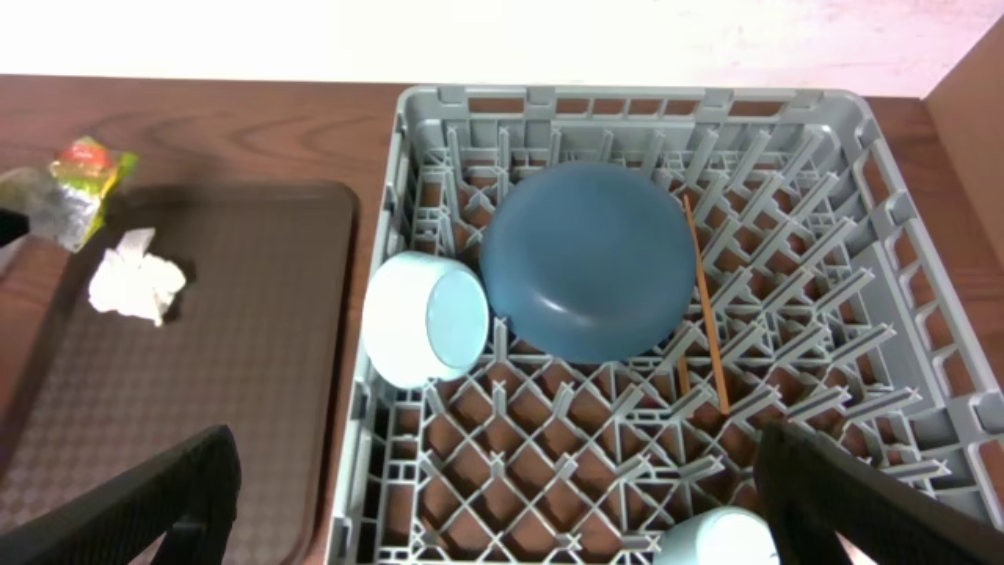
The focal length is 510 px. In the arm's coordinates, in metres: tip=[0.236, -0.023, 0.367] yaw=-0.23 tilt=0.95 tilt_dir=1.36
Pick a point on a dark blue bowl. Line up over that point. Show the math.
Dark blue bowl: pixel (587, 248)
Going straight down, the gripper lands at: (508, 549)
Gap right in the picture ≈ 0.068 m
Gap up in the picture ≈ 0.223 m
Picture right, in the arm's axes = (cos(yaw), sin(yaw)) = (cos(-0.23), sin(-0.23)) = (0.974, -0.228)
Picture up, in the arm's axes = (-sin(yaw), cos(yaw)) = (0.228, 0.974)
Move = gap right × picture right + gap up × picture up = 0.068 × (0.974, -0.228) + 0.223 × (0.228, 0.974) = (0.117, 0.202) m
Goal = tip + move = (0.236, -0.023) + (0.117, 0.202) = (0.353, 0.179) m
Distance to move = √(0.117² + 0.202²) = 0.233 m
Lined up to begin with (within 0.02 m)? 0.233 ≥ 0.02, so no
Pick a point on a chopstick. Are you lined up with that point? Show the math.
Chopstick: pixel (719, 377)
Going straight down, the gripper lands at: (508, 549)
Gap right in the picture ≈ 0.191 m
Gap up in the picture ≈ 0.139 m
Picture right, in the arm's axes = (cos(yaw), sin(yaw)) = (cos(-0.23), sin(-0.23)) = (0.974, -0.228)
Picture up, in the arm's axes = (-sin(yaw), cos(yaw)) = (0.228, 0.974)
Move = gap right × picture right + gap up × picture up = 0.191 × (0.974, -0.228) + 0.139 × (0.228, 0.974) = (0.218, 0.092) m
Goal = tip + move = (0.236, -0.023) + (0.218, 0.092) = (0.454, 0.069) m
Distance to move = √(0.218² + 0.092²) = 0.237 m
Lined up (within 0.02 m)? 0.237 ≥ 0.02, so no
